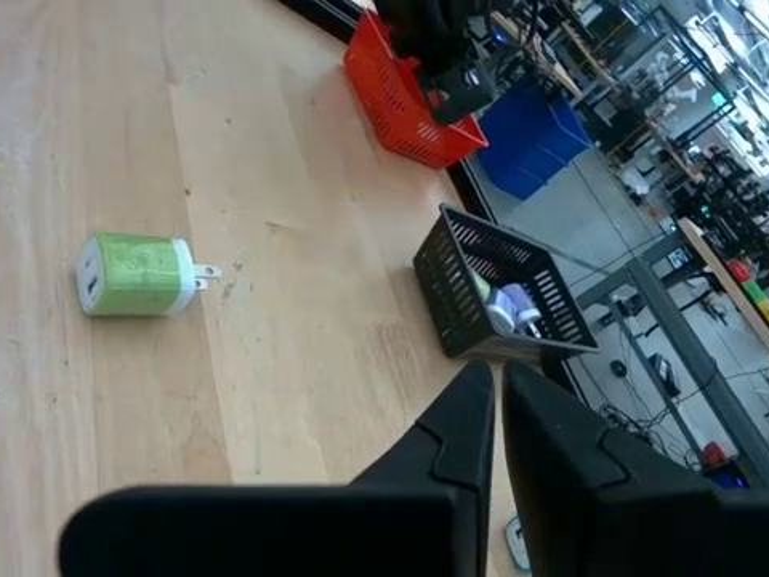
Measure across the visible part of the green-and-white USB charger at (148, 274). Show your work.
Real span ≈ 3.2 cm
Edge pixels: (148, 236), (148, 314)
Span in pixels = 314 - 236 = 78 px
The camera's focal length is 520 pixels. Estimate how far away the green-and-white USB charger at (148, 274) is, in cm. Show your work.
Depth = focal length * real span / span in pixels = 520 * 3.2 / 78 = 21.3 cm
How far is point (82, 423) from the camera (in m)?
0.182
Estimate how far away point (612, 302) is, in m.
2.635
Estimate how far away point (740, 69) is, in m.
3.827
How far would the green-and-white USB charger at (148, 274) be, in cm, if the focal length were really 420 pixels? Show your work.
Depth = focal length * real span / span in pixels = 420 * 3.2 / 78 = 17.2 cm
